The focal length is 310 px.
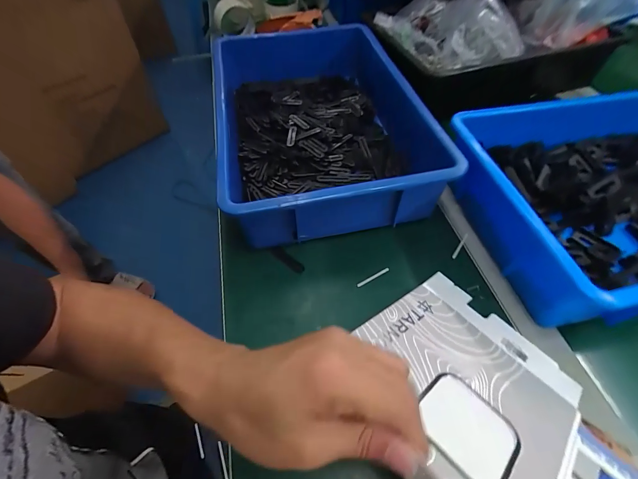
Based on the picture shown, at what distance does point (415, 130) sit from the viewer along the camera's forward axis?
44.8 centimetres

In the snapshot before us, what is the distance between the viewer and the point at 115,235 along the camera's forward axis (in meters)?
1.630

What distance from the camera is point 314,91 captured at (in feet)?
1.758

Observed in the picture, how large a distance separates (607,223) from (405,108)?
284mm

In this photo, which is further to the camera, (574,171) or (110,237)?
(110,237)

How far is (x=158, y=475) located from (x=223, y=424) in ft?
0.656

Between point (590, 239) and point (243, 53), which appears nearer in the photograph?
point (590, 239)

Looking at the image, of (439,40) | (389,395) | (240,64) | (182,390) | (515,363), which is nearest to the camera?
(389,395)

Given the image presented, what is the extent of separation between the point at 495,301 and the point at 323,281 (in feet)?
0.617

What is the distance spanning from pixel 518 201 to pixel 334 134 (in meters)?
0.262

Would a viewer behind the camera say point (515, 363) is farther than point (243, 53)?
No

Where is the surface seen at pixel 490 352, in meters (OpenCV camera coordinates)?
(0.159, 0.105, 0.292)

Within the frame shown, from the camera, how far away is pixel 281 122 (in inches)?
18.97

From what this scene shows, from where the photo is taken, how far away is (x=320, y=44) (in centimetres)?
51.1

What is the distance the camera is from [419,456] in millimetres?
155

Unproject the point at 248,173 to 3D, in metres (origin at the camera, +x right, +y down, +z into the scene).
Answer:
(-0.093, -0.087, 0.415)

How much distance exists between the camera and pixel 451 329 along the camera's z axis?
1.000 ft

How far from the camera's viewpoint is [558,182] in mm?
376

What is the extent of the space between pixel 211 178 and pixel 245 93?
3.274 ft

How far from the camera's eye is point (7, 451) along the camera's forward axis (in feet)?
0.578

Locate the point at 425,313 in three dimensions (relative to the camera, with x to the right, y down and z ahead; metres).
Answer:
(0.106, 0.073, 0.313)

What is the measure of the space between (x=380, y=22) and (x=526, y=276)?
443 mm

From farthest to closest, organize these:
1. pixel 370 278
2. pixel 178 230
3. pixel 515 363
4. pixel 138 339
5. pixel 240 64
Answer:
pixel 178 230
pixel 240 64
pixel 370 278
pixel 515 363
pixel 138 339
